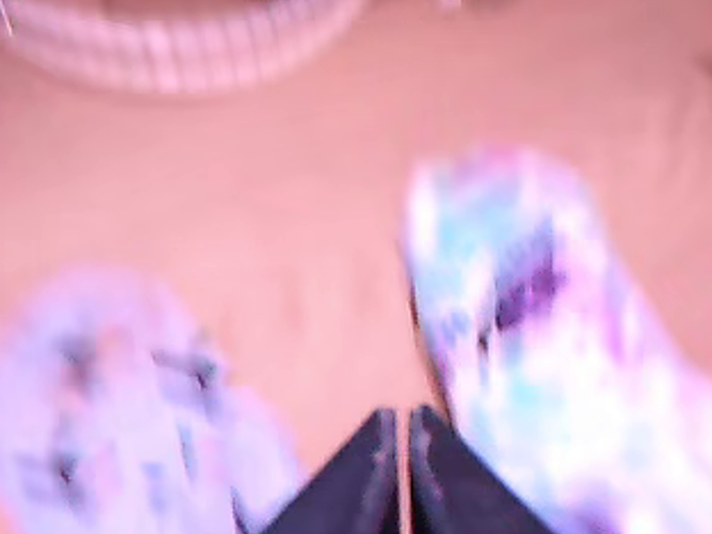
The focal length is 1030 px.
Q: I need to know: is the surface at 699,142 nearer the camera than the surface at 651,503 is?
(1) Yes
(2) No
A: 2
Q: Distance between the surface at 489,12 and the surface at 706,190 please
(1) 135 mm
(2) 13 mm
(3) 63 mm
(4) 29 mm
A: 1
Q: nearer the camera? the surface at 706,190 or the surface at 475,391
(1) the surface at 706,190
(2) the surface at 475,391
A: 2
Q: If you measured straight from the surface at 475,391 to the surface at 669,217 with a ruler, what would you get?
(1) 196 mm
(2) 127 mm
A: 2
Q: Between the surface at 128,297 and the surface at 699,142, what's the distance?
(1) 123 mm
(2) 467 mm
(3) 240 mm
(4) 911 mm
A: 3
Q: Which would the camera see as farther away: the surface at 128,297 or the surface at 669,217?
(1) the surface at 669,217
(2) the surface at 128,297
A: 1
